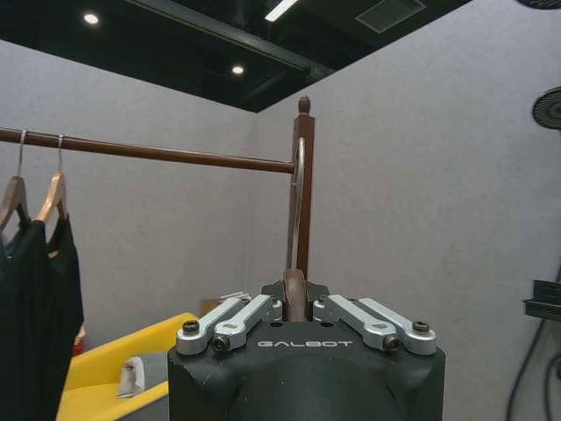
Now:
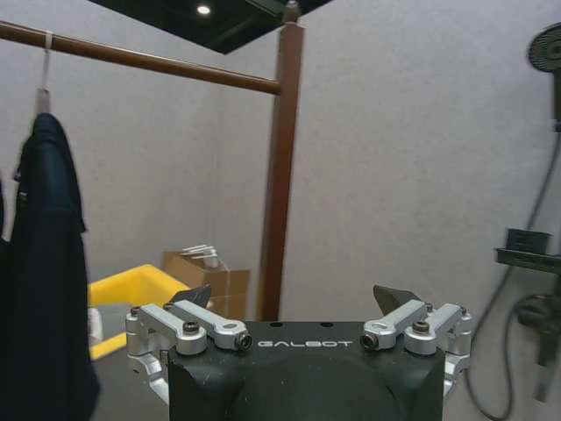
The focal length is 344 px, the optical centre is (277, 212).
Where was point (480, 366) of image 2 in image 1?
out of view
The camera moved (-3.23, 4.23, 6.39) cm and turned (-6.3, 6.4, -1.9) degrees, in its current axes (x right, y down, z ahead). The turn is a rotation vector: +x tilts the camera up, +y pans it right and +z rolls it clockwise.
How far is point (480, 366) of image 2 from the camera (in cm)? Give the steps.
In image 1: out of view, so can't triangulate
Estimated depth ~ 79.0 cm
